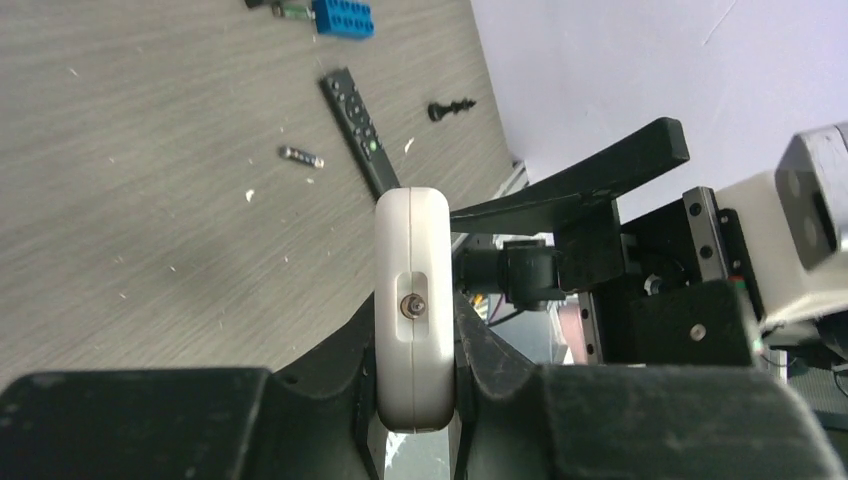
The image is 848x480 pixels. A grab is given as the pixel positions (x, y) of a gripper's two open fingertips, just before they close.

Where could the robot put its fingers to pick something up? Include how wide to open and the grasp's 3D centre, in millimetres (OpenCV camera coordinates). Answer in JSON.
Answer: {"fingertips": [[446, 95], [454, 121]], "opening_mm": 35, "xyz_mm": [34, -171, 560]}

